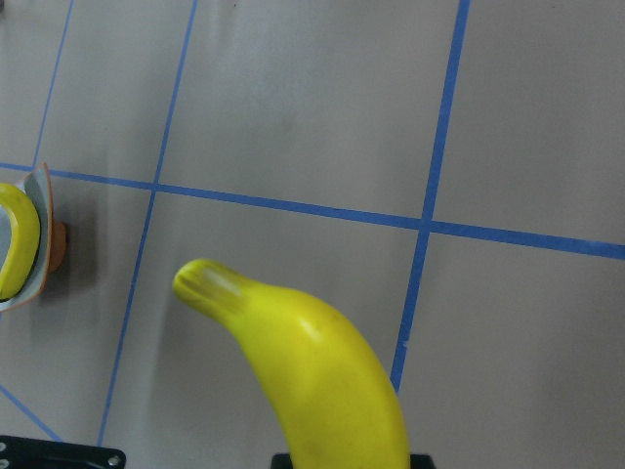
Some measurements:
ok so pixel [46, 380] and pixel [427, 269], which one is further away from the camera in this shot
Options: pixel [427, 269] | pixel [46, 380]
pixel [46, 380]
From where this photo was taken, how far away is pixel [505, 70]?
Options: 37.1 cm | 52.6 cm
37.1 cm
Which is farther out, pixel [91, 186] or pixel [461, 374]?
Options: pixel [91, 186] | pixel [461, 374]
pixel [91, 186]
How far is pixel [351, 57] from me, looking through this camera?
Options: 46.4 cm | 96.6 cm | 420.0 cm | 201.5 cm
46.4 cm
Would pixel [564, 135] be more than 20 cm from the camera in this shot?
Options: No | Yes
Yes
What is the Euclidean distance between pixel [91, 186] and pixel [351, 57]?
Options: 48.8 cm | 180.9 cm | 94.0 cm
48.8 cm
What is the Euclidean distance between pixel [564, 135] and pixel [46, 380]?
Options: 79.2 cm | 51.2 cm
79.2 cm
